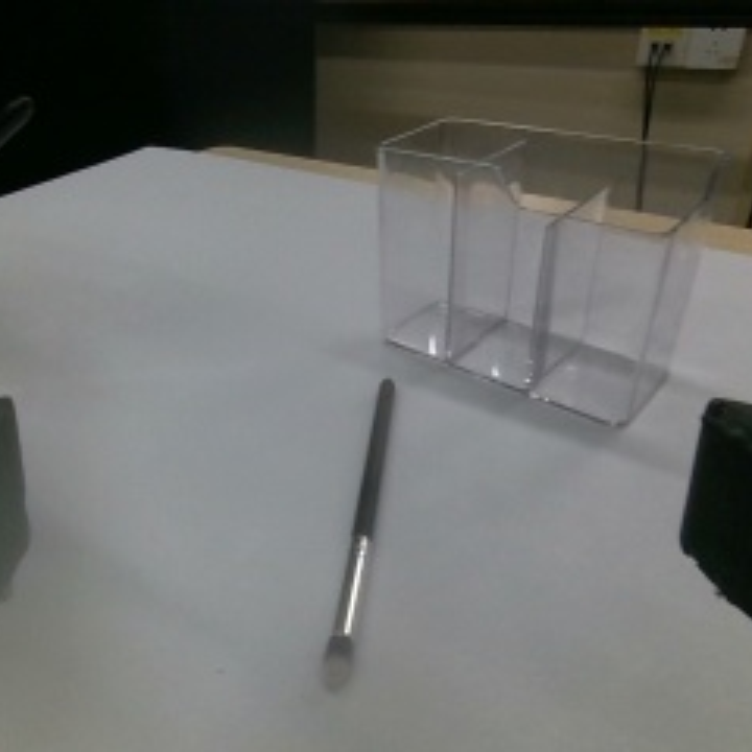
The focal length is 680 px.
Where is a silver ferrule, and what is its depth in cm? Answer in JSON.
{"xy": [352, 581], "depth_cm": 21.9}
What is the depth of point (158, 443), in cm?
29.5
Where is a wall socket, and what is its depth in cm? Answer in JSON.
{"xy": [703, 48], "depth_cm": 124.5}
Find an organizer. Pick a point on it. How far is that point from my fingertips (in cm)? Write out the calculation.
Where the fingertips would meet: pixel (344, 413), depth ≈ 11.2 cm
Organizer: pixel (537, 220), depth ≈ 26.2 cm
Forward = object depth - fingertip depth = 26.2 - 11.2 = 15.0 cm
Right of the fingertips ≈ 8.7 cm
Down from the fingertips ≈ -6.6 cm
Total distance = √(forward² + right² + down²) = √(15.0² + 8.7² + (-6.6)²) = 18.6 cm
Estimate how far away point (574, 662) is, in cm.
19.4
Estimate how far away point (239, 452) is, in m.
0.285
